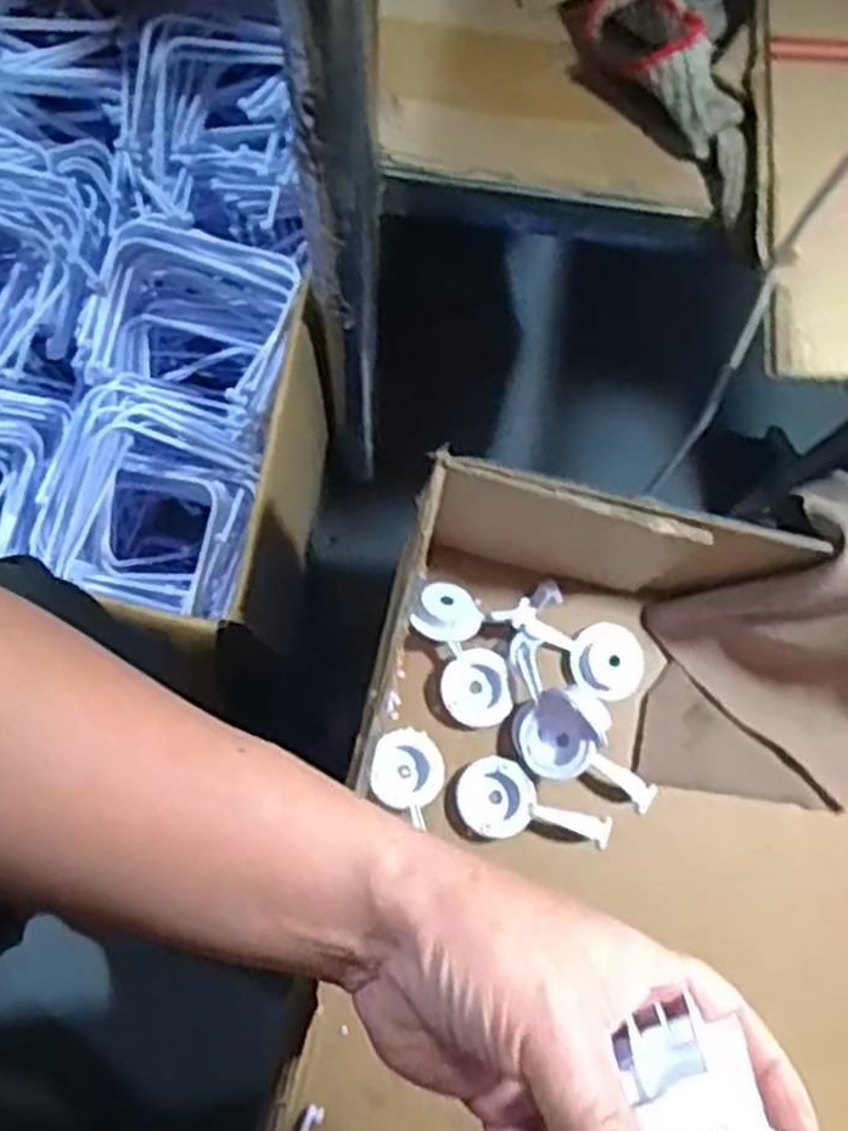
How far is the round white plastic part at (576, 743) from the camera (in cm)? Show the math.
Opposite edges: (513, 741), (655, 790)
True span ≈ 7.9 cm
Apparent span = √((655 − 513)² + (790 − 741)²) = 150 px
Focal length ≈ 950 px
Depth = focal length × true span / apparent span = 950 × 7.9 / 150 = 50.0 cm
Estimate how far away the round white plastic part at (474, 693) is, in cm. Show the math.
Opposite edges: (474, 648), (474, 729)
True span ≈ 4.4 cm
Apparent span = 729 − 648 = 81 px
Depth = focal length × true span / apparent span = 950 × 4.4 / 81 = 51.6 cm
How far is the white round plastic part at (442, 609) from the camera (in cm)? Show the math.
Opposite edges: (409, 615), (484, 615)
True span ≈ 4.1 cm
Apparent span = 484 − 409 = 75 px
Depth = focal length × true span / apparent span = 950 × 4.1 / 75 = 51.9 cm
